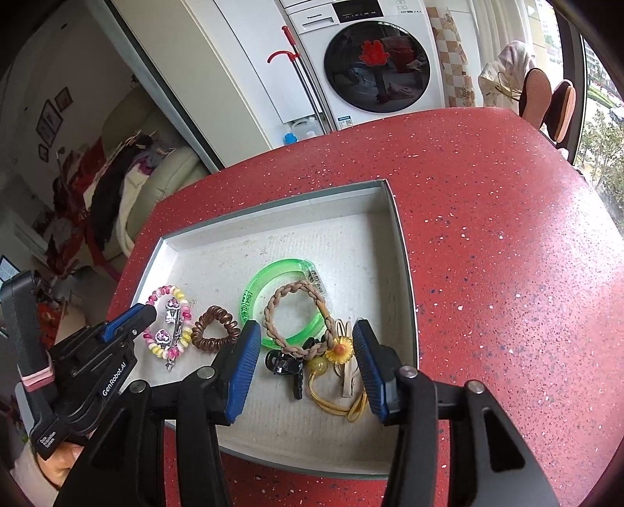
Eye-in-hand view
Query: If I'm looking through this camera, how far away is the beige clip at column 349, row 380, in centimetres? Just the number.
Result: 14.1
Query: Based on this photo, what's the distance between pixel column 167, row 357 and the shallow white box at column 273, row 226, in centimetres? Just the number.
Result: 17.4
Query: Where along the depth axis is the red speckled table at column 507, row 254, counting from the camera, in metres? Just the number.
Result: 0.143
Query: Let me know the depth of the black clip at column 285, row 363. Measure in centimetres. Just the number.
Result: 14.7
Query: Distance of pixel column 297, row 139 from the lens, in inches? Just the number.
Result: 43.3
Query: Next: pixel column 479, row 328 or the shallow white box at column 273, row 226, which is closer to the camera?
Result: pixel column 479, row 328
